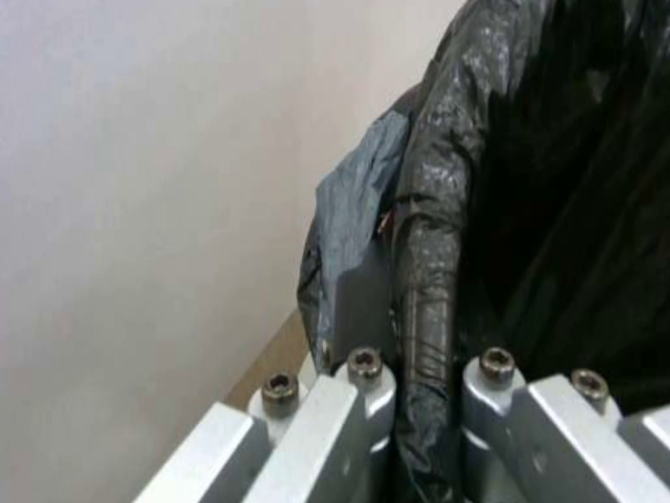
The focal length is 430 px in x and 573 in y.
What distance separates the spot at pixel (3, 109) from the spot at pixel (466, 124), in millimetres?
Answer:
269
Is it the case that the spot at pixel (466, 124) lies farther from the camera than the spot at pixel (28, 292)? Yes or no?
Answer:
no
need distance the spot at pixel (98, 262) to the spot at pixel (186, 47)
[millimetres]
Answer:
139
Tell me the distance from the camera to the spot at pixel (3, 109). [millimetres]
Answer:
257
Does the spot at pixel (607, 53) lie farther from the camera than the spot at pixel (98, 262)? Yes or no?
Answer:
no
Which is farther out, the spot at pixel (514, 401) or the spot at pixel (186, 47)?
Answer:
spot at pixel (186, 47)
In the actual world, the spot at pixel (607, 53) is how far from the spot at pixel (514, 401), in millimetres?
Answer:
116
